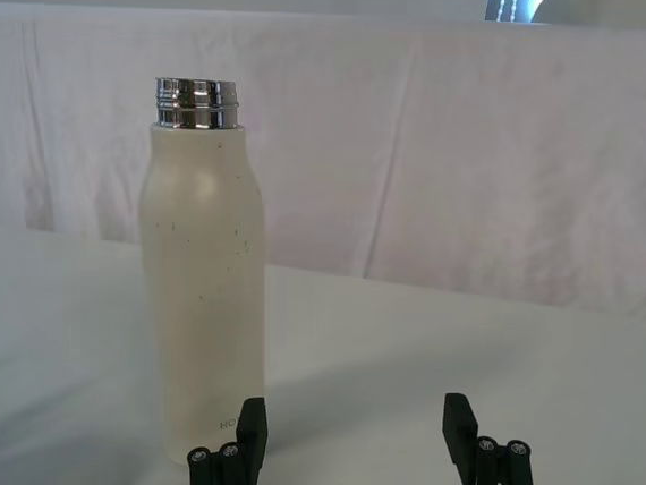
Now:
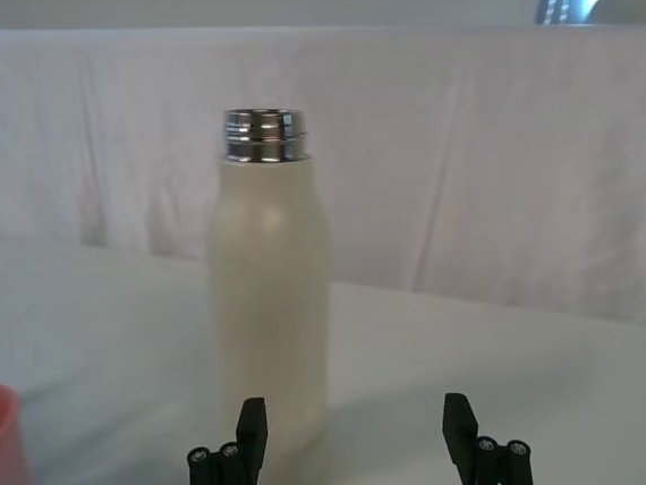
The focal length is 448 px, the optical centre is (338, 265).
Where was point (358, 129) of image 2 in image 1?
[311, 117]
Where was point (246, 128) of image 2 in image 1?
[175, 94]
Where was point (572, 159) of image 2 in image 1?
[515, 151]
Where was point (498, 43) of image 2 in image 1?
[446, 37]
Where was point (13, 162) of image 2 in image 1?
out of view
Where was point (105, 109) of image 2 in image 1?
[51, 87]
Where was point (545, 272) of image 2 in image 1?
[489, 260]
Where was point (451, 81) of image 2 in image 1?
[401, 72]
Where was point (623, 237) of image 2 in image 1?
[561, 227]
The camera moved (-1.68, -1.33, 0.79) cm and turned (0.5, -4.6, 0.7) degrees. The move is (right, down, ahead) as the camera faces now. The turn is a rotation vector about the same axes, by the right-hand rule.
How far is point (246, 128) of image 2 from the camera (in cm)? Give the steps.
In image 1: (175, 94)
Lens distortion: small
Without the rotation = (175, 94) rotated by (-0.5, 4.6, -0.7) degrees = (213, 104)
Disparity in x = 213 - 246 = -33 px
Pixels from centre = 213 - 338 = -125 px
Depth = (focal length · move right - pixels from centre · move ahead) / disparity = (448 · (-1.68) - (-125) · 0.79) / (-33) = (-752.64 - (-98.75)) / (-33) = -653.89 / (-33) = 19.8 cm
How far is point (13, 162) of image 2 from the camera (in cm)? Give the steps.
In image 1: out of view, so can't triangulate
Depth ≈ 75.0 cm
